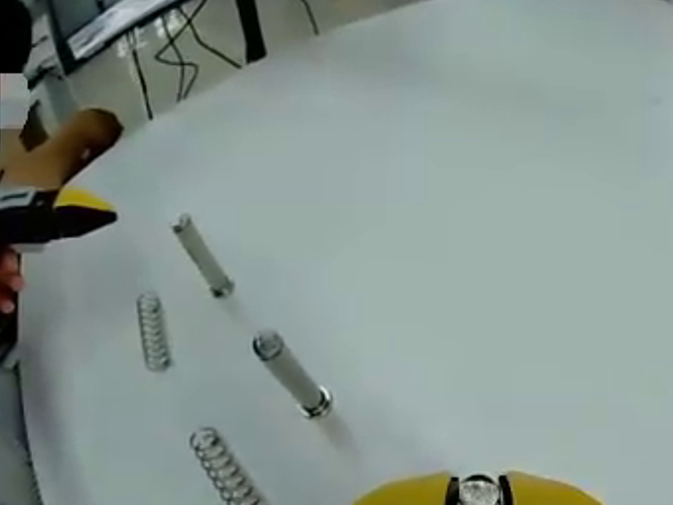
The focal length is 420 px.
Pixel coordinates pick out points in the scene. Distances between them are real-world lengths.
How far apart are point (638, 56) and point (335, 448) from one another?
21.72 inches

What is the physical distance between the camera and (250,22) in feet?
2.43

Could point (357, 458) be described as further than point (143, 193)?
No

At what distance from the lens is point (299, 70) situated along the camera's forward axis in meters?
0.49

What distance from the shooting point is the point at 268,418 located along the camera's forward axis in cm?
19.1

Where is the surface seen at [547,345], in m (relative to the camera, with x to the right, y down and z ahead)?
(0.098, 0.044, 0.177)

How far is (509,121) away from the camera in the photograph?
0.32 meters

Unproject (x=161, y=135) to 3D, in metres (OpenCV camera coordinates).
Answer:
(-0.217, -0.139, 0.461)

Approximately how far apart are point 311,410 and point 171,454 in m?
0.08

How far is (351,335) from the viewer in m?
0.21

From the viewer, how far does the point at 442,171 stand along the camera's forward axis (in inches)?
11.24

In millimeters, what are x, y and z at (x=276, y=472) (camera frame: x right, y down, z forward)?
(-33, 96, 171)

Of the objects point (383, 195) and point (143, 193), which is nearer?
point (383, 195)

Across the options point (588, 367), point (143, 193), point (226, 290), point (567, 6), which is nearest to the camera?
point (588, 367)

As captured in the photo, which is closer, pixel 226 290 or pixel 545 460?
pixel 545 460

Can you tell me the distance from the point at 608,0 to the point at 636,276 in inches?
29.32

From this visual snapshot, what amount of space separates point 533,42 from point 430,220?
1.174 ft

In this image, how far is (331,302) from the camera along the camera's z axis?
228mm

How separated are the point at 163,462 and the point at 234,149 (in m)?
0.28

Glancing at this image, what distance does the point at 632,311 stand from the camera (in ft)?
0.57

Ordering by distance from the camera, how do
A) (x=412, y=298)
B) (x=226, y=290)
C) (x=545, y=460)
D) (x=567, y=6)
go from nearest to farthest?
(x=545, y=460)
(x=412, y=298)
(x=226, y=290)
(x=567, y=6)

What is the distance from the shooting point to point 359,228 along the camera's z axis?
0.26 m

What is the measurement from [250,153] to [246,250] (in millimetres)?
124
